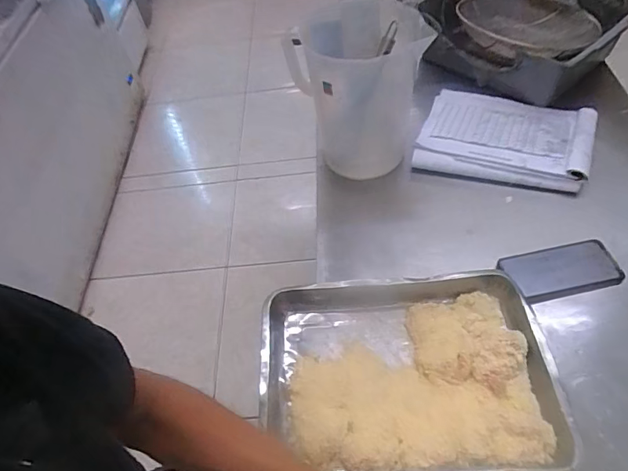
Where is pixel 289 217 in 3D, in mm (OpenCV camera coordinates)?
(-113, -82, 2063)

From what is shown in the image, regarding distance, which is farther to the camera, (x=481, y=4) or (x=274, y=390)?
(x=481, y=4)

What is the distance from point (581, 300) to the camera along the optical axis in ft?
2.233

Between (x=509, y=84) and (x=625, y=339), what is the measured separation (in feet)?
1.946

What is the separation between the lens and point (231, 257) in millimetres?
1964

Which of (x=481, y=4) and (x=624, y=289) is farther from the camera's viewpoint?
(x=481, y=4)

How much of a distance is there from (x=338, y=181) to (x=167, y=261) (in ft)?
4.415

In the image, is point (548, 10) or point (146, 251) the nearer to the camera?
point (548, 10)

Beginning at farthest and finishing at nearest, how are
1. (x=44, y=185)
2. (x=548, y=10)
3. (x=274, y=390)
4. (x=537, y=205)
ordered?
(x=44, y=185), (x=548, y=10), (x=537, y=205), (x=274, y=390)

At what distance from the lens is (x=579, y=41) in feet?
3.274

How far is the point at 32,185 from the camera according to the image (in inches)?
66.28

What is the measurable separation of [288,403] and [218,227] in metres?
1.594

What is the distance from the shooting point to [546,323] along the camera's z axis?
66.4 centimetres

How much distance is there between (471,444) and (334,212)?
465 millimetres

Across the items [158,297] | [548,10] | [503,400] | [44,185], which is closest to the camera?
[503,400]

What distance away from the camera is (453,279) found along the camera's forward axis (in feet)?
2.250

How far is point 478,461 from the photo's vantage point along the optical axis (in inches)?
21.56

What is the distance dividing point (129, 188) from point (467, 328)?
2219mm

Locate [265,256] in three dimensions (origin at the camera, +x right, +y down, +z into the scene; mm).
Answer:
(-211, 89, 1927)

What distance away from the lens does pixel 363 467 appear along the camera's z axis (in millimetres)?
553

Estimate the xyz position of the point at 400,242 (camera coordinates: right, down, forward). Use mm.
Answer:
(153, 13, 792)

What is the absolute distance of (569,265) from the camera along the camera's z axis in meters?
0.712

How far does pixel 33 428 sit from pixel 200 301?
165.8 centimetres
